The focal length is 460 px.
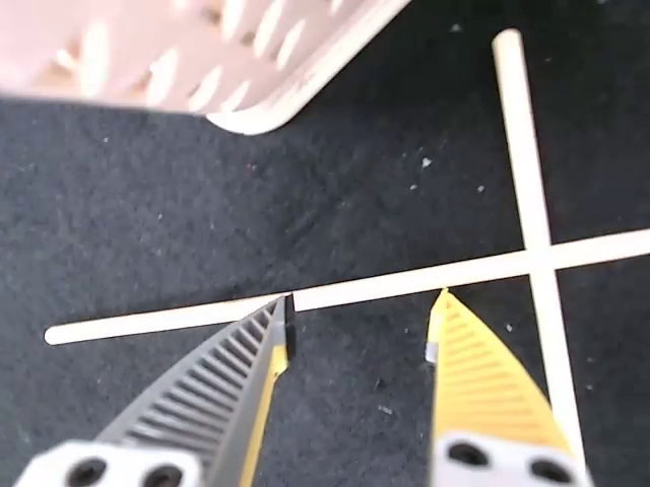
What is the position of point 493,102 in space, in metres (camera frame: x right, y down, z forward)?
(0.044, -0.033, 0.115)

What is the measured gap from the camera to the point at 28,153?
0.472 ft

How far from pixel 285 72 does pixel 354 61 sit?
2.1 centimetres

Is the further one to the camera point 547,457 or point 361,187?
point 361,187

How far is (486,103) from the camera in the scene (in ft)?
0.38

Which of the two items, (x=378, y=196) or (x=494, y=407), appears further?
(x=378, y=196)

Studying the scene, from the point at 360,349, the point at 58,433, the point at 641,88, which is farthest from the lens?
the point at 58,433

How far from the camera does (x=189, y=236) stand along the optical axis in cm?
13.8

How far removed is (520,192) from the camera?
0.382 feet

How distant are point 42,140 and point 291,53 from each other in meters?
0.09

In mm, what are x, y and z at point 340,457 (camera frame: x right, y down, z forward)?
(8, 67, 141)

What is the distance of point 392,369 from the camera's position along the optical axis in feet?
0.44

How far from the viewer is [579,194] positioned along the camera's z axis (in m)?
0.12

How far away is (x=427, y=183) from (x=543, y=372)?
0.06 metres

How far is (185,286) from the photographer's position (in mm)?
141

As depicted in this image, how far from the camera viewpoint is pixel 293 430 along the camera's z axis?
0.14 meters

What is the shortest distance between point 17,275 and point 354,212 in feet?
0.37

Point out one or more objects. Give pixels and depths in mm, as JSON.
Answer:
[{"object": "long chopstick", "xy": [527, 172], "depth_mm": 115}]
